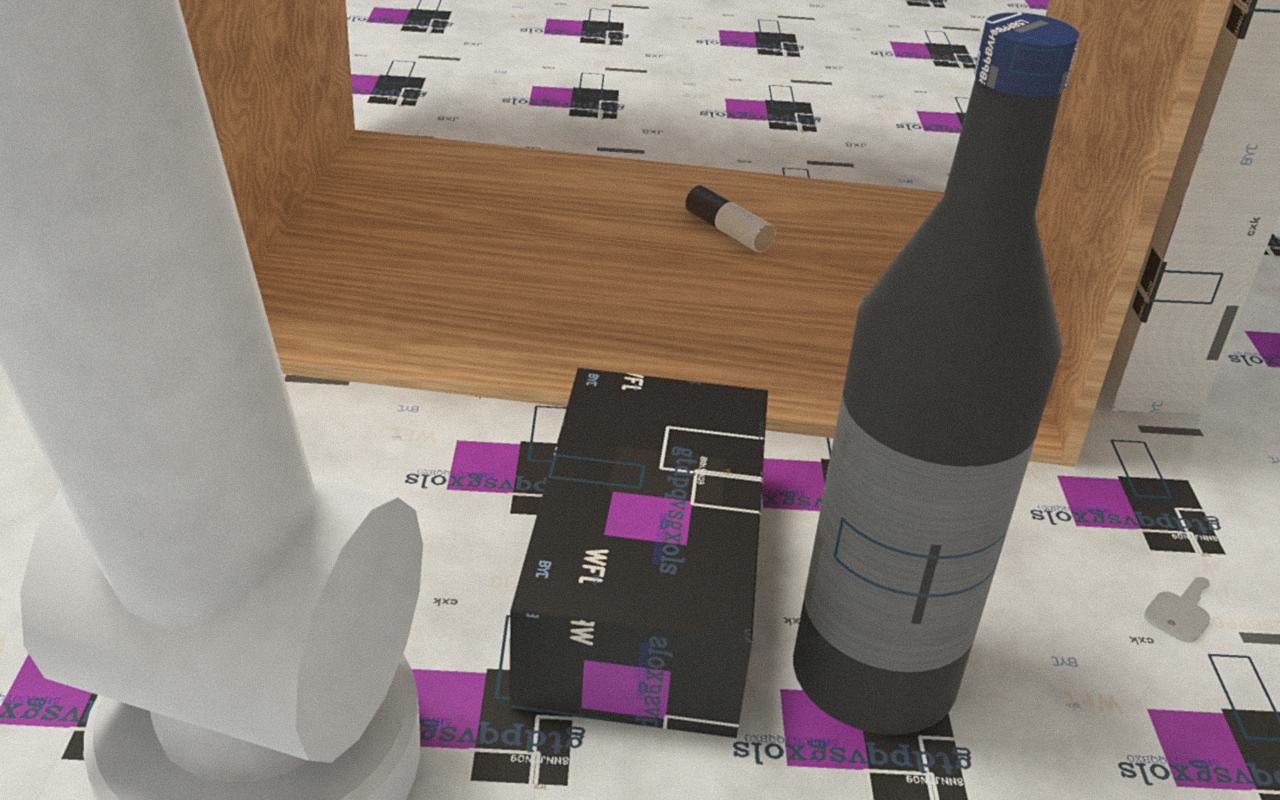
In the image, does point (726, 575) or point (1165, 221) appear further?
point (1165, 221)

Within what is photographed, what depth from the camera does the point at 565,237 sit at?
2.906 feet

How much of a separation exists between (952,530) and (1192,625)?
20.7 centimetres

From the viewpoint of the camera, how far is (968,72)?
47.42 inches

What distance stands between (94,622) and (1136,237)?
50.1cm

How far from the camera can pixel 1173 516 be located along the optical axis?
0.697 metres

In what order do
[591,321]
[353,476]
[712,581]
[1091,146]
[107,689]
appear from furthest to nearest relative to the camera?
1. [591,321]
2. [1091,146]
3. [353,476]
4. [712,581]
5. [107,689]

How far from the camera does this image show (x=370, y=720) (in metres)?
0.490

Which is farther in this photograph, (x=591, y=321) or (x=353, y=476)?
(x=591, y=321)

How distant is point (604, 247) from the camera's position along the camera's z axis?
0.878m

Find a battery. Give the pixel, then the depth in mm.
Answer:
(730, 218), 887 mm

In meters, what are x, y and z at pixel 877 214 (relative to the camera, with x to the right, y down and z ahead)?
(0.173, -0.135, 0.942)

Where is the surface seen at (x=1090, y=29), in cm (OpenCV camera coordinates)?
(26.8, -22.0, 77.0)

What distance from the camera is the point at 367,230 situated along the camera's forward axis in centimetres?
87.7

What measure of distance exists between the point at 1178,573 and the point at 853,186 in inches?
16.48

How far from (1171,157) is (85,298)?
49.7 centimetres

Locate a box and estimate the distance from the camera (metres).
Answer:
(644, 556), 0.557 metres

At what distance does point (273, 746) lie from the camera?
44.2 cm

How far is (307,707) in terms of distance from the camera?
431 millimetres
